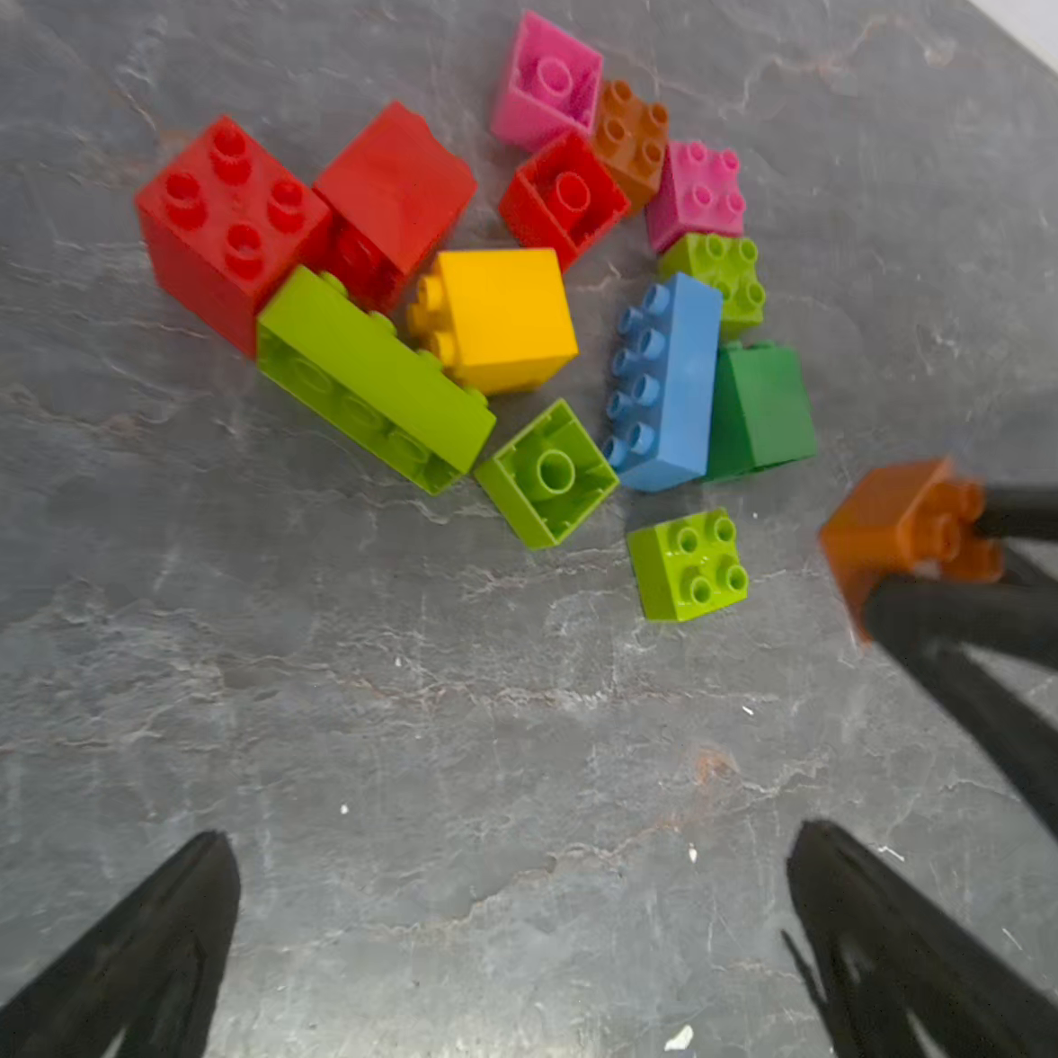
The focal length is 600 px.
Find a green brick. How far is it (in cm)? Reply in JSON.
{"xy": [335, 355], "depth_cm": 15.6}
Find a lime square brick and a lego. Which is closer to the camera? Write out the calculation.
Lime square brick: pixel (689, 569), depth ≈ 20.6 cm
Lego: pixel (234, 220), depth ≈ 14.1 cm
Comparison: 14.1 < 20.6
Closer: lego
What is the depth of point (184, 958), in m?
0.08
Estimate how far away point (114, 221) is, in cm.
16.9
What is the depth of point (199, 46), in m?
0.18
